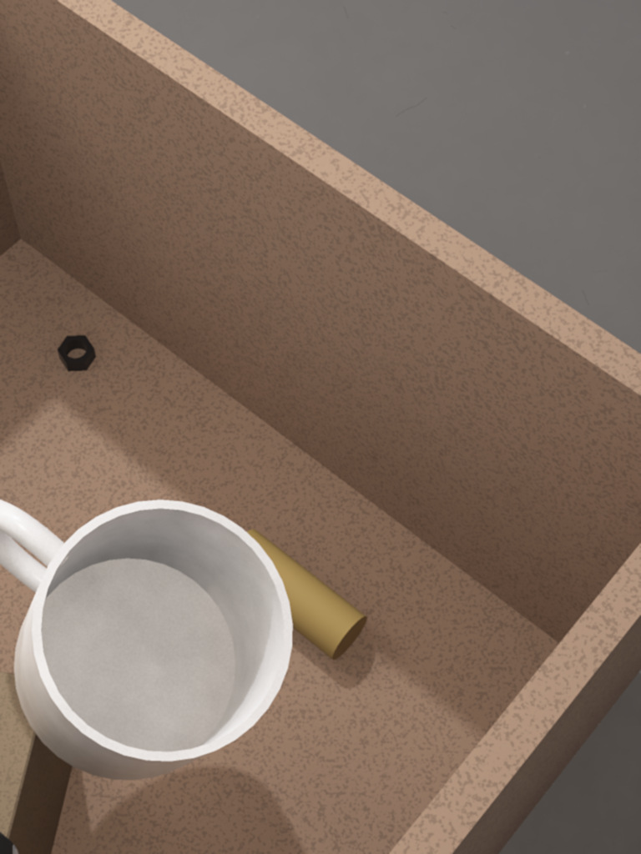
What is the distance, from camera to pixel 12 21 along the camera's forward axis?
2.040 ft

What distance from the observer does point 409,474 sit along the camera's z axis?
0.670 meters

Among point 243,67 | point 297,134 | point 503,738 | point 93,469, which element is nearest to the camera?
point 503,738

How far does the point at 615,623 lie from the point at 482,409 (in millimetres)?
141

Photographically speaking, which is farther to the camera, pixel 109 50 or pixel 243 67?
pixel 243 67

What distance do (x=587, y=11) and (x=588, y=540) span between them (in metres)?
0.411

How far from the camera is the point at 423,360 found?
58.6 centimetres

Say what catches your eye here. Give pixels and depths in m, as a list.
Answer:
- nut (74, 344): 0.757 m

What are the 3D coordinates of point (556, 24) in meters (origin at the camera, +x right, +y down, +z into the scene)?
(0.138, -0.236, 0.878)

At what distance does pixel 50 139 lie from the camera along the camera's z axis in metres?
0.679

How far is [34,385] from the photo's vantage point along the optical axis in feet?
2.459

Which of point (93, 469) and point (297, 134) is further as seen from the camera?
point (93, 469)

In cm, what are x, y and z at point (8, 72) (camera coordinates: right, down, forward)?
(-13.7, -15.6, 65.9)

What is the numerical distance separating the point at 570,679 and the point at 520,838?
221 millimetres

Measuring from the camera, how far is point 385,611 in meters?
0.694

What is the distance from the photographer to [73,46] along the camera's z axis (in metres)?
0.600

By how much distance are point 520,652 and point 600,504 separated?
137mm

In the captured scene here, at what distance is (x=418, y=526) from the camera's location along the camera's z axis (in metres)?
0.704
